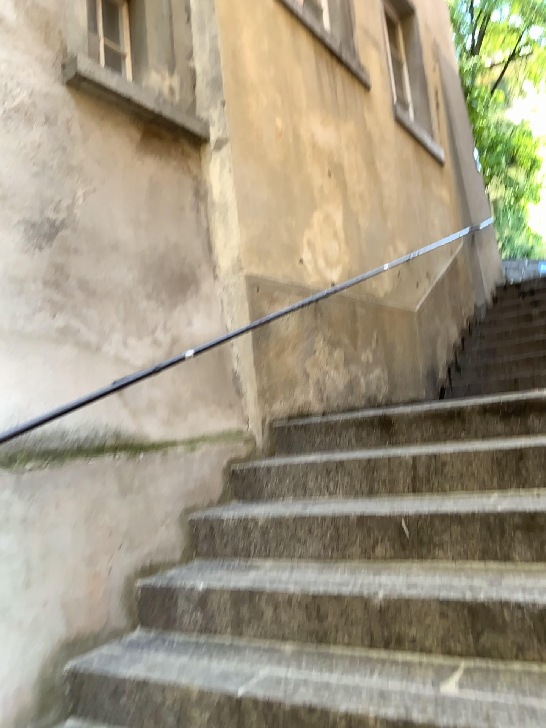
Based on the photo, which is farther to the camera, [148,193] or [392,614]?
[148,193]

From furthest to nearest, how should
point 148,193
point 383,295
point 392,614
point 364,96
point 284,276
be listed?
1. point 364,96
2. point 383,295
3. point 284,276
4. point 148,193
5. point 392,614

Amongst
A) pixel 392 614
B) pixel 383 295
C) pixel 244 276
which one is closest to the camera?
pixel 392 614

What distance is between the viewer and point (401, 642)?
1600 millimetres

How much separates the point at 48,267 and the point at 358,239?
8.31 feet

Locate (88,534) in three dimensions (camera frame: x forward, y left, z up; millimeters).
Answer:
(2012, 616, -572)

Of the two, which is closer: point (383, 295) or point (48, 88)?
point (48, 88)

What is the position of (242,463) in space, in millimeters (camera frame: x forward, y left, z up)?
(2631, 140, -440)

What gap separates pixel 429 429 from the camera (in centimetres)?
250

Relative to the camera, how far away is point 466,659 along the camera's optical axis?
151 centimetres

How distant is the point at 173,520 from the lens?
233cm

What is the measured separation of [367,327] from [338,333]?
44cm

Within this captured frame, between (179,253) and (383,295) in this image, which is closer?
(179,253)

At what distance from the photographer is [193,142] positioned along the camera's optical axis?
10.3 ft

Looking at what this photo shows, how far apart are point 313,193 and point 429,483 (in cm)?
218

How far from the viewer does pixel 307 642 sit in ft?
5.71

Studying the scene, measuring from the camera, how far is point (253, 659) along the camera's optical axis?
67.1 inches

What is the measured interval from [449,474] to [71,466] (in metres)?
1.32

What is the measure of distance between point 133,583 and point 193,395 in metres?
0.83

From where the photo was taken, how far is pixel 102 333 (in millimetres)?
2355

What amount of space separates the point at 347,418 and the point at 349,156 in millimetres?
2377

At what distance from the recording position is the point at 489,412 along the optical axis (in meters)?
2.54

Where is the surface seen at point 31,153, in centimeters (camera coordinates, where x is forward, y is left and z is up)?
(230, 92, 79)
